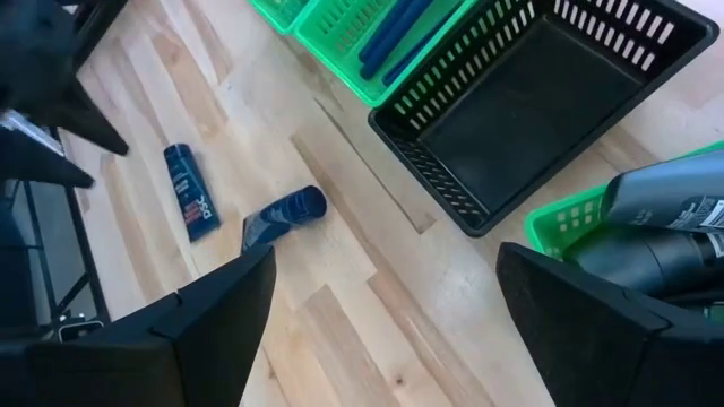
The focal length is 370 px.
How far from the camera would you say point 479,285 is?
0.836 feet

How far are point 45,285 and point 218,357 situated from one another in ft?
9.662

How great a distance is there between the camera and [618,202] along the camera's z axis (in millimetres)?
158

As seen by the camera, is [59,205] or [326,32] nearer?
[326,32]

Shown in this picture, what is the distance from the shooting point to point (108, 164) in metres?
0.500

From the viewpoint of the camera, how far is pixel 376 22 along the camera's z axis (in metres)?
0.326

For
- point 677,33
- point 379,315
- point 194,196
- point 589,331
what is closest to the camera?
point 589,331

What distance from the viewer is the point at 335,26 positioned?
314 mm

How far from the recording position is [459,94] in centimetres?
27.7

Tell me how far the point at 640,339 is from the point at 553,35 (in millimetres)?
255

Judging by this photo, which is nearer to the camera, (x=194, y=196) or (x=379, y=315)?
(x=379, y=315)

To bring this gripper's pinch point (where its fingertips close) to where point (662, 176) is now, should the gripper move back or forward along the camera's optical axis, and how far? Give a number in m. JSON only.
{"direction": "forward", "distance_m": 0.042}

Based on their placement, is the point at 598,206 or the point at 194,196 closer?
the point at 598,206

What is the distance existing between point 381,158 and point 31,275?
2.901 m

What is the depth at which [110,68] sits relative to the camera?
0.540 metres

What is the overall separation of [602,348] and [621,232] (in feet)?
0.483

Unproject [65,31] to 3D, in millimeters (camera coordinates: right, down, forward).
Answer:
(-196, -114, 243)

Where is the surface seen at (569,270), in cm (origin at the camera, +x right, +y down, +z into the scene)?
(4.9, 1.6, 8.5)

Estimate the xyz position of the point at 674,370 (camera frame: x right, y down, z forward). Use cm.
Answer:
(4.8, 2.6, 5.5)

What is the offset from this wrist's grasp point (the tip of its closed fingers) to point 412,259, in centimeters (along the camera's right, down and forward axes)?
(3.0, 2.5, 17.1)

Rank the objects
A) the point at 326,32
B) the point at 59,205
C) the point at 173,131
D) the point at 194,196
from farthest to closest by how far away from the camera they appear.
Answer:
1. the point at 59,205
2. the point at 173,131
3. the point at 194,196
4. the point at 326,32

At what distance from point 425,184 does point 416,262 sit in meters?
0.076

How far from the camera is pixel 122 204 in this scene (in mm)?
470

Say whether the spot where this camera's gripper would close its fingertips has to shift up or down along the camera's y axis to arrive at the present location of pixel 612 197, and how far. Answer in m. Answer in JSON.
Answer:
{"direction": "up", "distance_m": 0.020}

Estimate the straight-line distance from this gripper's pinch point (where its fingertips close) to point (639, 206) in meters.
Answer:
0.119

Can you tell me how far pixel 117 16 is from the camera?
556mm

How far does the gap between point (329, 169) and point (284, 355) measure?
0.549 feet
